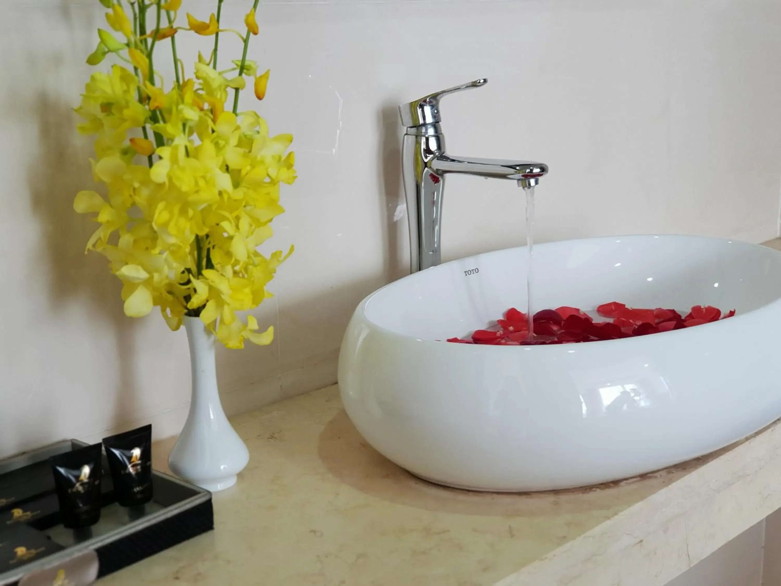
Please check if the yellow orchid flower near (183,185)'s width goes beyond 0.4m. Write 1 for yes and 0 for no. 0
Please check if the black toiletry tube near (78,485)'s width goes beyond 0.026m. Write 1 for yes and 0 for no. 1
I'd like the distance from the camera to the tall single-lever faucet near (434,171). About 1.63m.
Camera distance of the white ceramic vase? About 1.39m.
